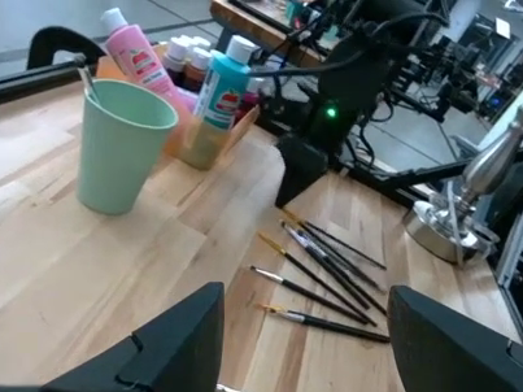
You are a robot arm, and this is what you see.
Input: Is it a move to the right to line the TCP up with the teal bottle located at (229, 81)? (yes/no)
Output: No
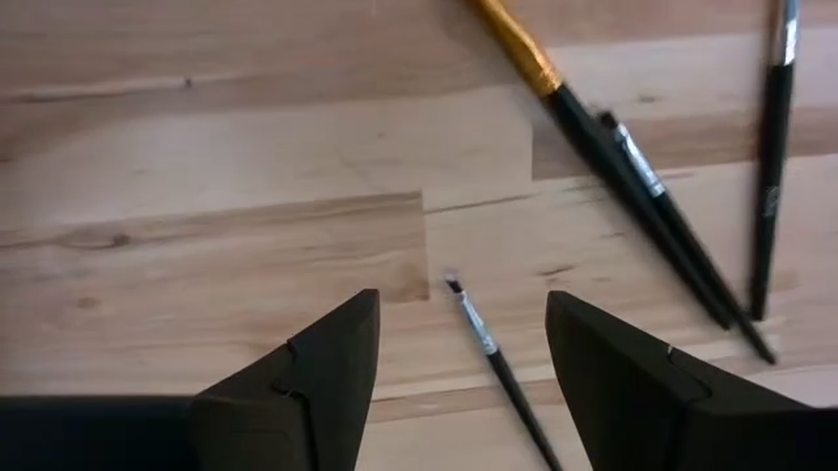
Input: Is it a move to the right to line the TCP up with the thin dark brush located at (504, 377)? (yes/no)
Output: Yes
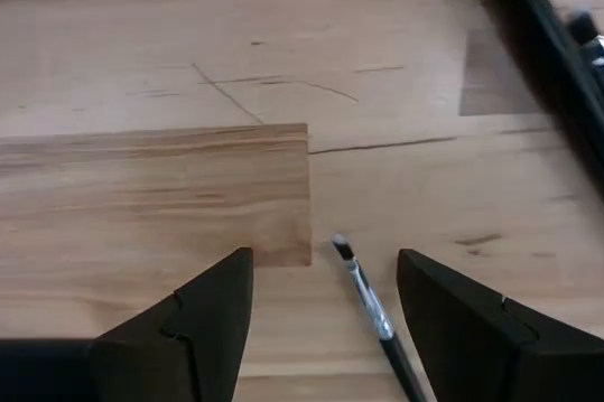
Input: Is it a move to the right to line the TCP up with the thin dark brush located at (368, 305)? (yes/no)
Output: Yes
